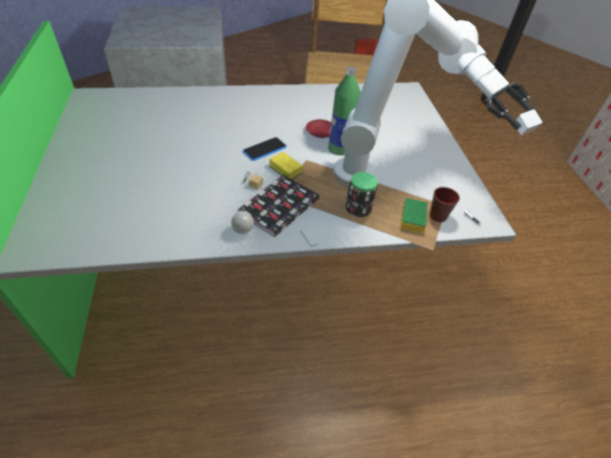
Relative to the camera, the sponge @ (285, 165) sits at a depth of 143 centimetres.
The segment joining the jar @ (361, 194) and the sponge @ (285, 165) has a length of 31 centimetres.
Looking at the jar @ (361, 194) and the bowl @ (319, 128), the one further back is the bowl.
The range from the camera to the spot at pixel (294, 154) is 153 centimetres.
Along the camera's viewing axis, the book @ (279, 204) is 132 centimetres out.
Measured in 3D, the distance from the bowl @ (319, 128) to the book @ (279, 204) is 47 centimetres.
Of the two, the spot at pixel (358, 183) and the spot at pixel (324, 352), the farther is the spot at pixel (324, 352).
